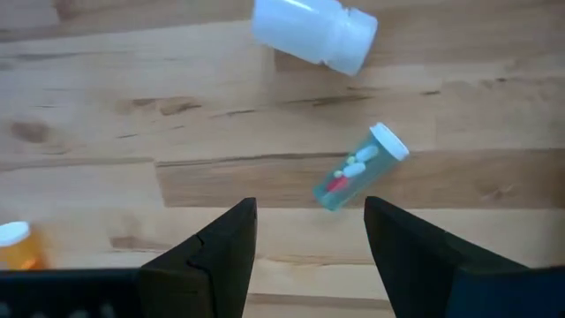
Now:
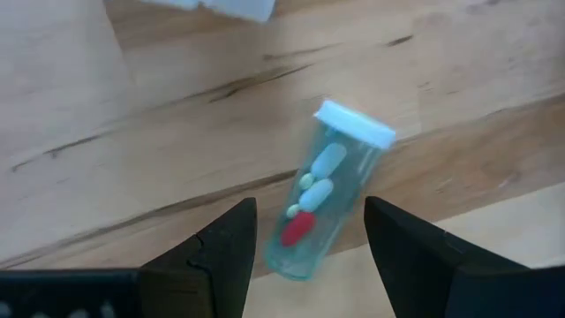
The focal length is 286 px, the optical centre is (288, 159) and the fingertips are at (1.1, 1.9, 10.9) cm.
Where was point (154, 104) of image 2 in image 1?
[285, 100]
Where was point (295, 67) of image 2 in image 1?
[364, 96]
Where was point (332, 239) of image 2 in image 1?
[352, 197]
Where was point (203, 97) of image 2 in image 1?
[310, 102]
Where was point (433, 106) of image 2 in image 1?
[444, 135]
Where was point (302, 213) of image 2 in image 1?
[343, 176]
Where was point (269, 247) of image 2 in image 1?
[318, 191]
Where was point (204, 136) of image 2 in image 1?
[305, 122]
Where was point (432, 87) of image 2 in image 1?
[446, 124]
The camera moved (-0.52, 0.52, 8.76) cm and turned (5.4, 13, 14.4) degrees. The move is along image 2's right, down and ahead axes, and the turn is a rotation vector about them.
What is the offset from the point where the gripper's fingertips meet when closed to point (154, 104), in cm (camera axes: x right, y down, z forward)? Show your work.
Same point in image 1: (285, 100)
Lens distortion: small
With the camera's turn undone = (285, 100) rotated by (-5.4, -13, -14.4) degrees = (208, 137)
Parallax in x = 208 - 154 = 54 px
Pixels from centre = 208 - 288 = -80 px
Depth = (focal length · move right - pixels from centre · move ahead) / parallax = (286 · (-0.52) - (-80) · 8.76) / 54 = (-148.72 - (-700.8)) / 54 = 552.08 / 54 = 10.2 cm
Right of the camera = (x - centre x) · depth / focal length = (154 - 288) · 10.2 / 286 = -4.8 cm
Down from the camera = (y - centre y) · depth / focal length = (104 - 159) · 10.2 / 286 = -2.0 cm
From the fingertips = (right, down, depth) - fingertips = (-4.8, -2.0, 10.2) - (1.1, 1.9, 10.9) = (-5.9, -3.9, -0.7) cm
Between the fingers? no
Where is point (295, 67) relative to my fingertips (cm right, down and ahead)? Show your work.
Same point in image 1: (364, 96)
Lens distortion: small
With the camera's turn undone = (364, 96) rotated by (-5.4, -13, -14.4) degrees = (284, 117)
Parallax in y = 117 - 67 = 50 px
Pixels from centre = 117 - 159 = -42 px
Depth = (focal length · move down - pixels from centre · move ahead) / parallax = (286 · 0.52 - (-42) · 8.76) / 50 = (148.72 - (-367.92)) / 50 = 516.64 / 50 = 10.3 cm
Right of the camera = (x - centre x) · depth / focal length = (295 - 288) · 10.3 / 286 = 0.3 cm
Down from the camera = (y - centre y) · depth / focal length = (67 - 159) · 10.3 / 286 = -3.3 cm
From the fingertips = (right, down, depth) - fingertips = (0.3, -3.3, 10.3) - (1.1, 1.9, 10.9) = (-0.8, -5.2, -0.6) cm
Between the fingers? no
